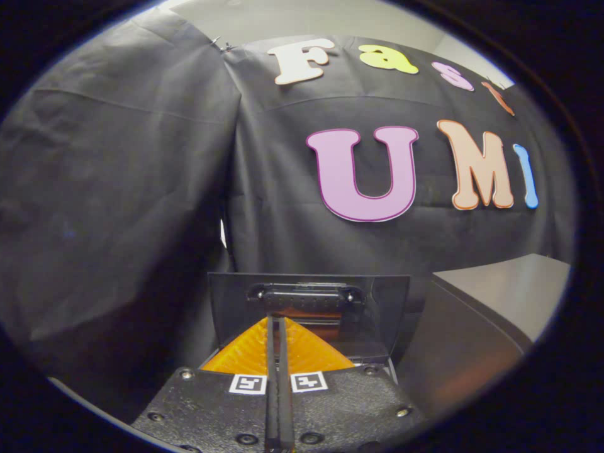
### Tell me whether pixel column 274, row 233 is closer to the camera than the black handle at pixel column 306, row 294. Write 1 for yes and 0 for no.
0

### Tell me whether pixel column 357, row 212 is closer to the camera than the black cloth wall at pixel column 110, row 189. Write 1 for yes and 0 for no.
0

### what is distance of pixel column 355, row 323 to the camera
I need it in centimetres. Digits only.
29.1

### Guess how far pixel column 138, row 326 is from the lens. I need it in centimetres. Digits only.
23.5

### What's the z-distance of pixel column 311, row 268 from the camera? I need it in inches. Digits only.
23.1

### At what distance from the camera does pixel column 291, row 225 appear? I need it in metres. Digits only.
0.597

